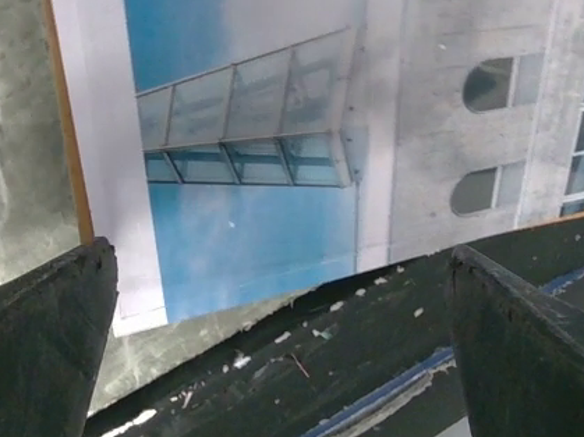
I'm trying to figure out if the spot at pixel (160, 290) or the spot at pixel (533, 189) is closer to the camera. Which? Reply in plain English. Going with the spot at pixel (160, 290).
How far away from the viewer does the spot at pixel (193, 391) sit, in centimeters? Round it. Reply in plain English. 22cm from the camera.
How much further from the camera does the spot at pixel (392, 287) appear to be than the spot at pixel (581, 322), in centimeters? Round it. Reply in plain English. 13cm, approximately.
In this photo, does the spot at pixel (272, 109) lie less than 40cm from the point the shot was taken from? yes
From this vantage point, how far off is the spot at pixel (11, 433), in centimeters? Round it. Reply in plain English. The camera is 10cm from the spot at pixel (11, 433).
